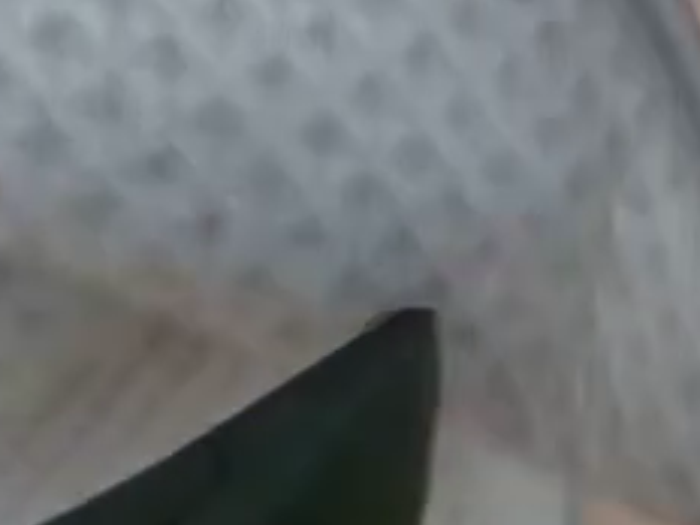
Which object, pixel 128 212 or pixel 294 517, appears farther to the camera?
pixel 128 212

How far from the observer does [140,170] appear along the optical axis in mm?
111

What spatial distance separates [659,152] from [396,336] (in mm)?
40

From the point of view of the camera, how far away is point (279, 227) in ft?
0.369

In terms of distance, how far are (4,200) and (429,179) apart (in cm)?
4.4

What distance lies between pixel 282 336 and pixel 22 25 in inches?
1.68

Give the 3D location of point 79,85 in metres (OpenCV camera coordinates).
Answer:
(-0.027, -0.019, 0.110)

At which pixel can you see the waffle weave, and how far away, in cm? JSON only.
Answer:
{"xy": [191, 58], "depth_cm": 11.0}

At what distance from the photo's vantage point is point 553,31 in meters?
0.109

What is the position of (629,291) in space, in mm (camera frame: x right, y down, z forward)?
(34, 4, 117)

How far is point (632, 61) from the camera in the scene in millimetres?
110

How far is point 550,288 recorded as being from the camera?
0.116 m

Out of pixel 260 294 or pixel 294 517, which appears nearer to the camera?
pixel 294 517

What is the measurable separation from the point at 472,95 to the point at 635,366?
0.040m

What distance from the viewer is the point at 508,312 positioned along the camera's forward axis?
0.383ft

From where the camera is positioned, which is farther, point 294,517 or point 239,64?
point 239,64

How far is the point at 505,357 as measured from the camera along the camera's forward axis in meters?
0.119

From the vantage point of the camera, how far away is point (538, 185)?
0.112m
